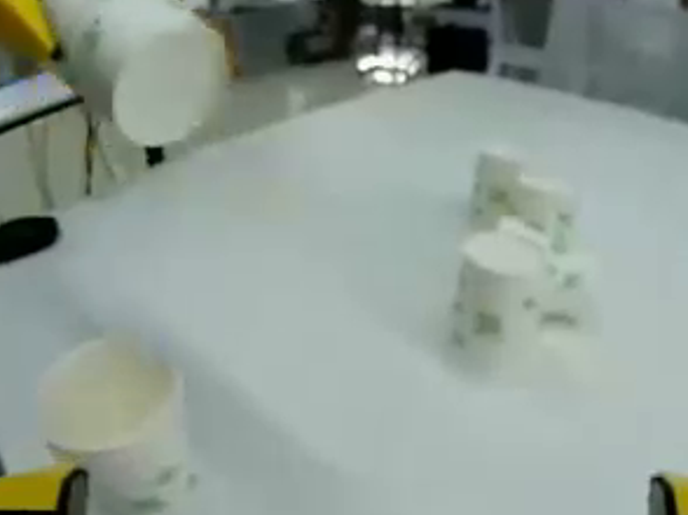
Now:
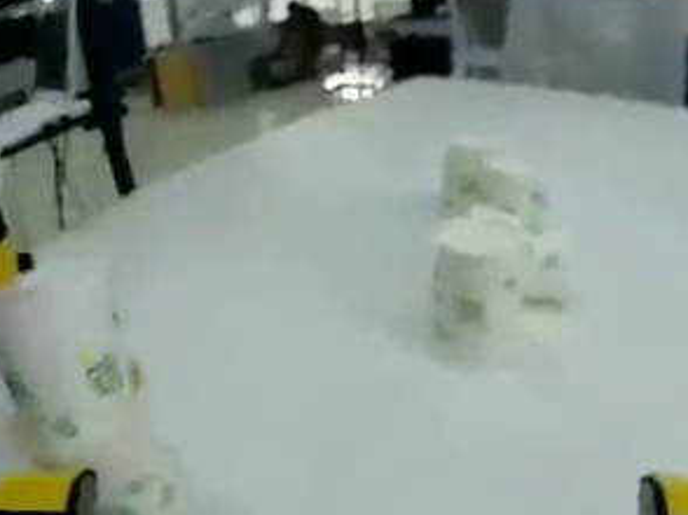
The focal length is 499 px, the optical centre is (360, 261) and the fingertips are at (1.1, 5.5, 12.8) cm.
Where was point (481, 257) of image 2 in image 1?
[504, 275]
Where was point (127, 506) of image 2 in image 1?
[143, 494]
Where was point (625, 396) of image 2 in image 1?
[633, 421]
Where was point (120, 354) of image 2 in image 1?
[143, 332]
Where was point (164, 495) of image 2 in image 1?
[184, 482]
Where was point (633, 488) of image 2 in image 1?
[642, 491]
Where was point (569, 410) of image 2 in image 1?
[577, 430]
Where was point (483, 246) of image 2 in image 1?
[507, 264]
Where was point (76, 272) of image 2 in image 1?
[101, 244]
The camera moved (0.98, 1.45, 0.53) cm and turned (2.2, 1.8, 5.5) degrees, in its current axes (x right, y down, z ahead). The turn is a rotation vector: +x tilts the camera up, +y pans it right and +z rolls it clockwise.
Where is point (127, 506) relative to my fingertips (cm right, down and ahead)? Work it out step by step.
In image 1: (143, 494)
Lens distortion: too large to triangulate
Depth ≈ 19.1 cm
Right of the camera ≈ -10.7 cm
Down from the camera ≈ 11.3 cm
Offset = (right, down, depth) - fingertips = (-10.7, 11.3, 19.1) - (1.1, 5.5, 12.8) = (-11.8, 5.8, 6.3) cm
Would the fingertips close on that exact spot? no
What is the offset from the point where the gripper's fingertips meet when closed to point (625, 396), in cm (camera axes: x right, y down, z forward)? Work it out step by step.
In image 1: (633, 421)
Lens distortion: too large to triangulate
Depth ≈ 26.8 cm
Right of the camera ≈ 16.3 cm
Down from the camera ≈ 8.4 cm
Offset = (right, down, depth) - fingertips = (16.3, 8.4, 26.8) - (1.1, 5.5, 12.8) = (15.2, 2.9, 14.0) cm
Would the fingertips close on that exact spot? no
